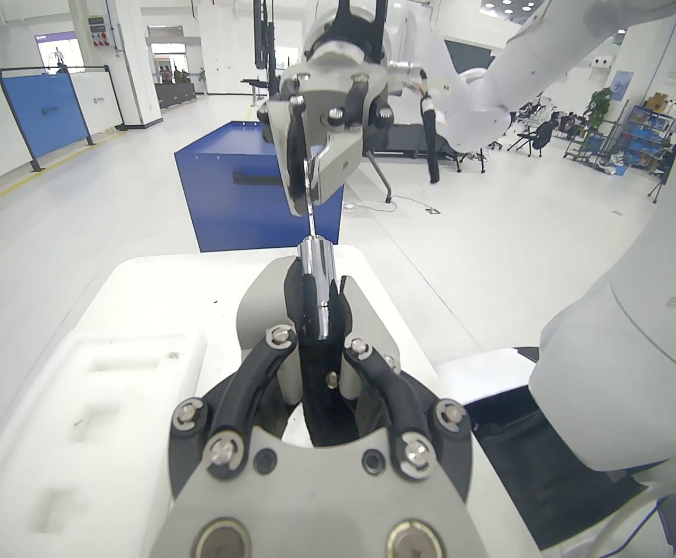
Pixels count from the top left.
camera-to-chrome cylinder at pixel (317, 269) distance (cm) = 12.3
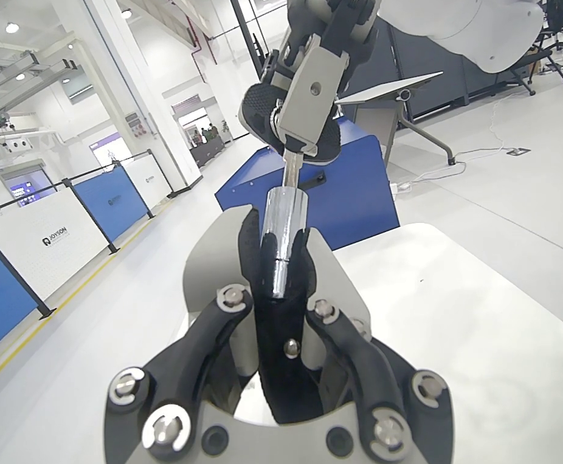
camera-to-key at pixel (291, 169) distance (cm) = 15.7
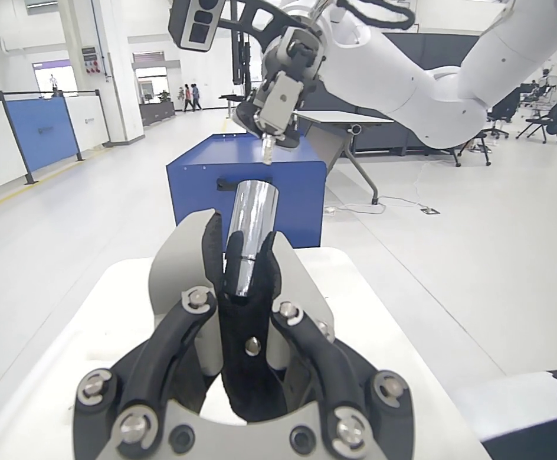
camera-to-pixel (15, 347) distance (cm) = 110.0
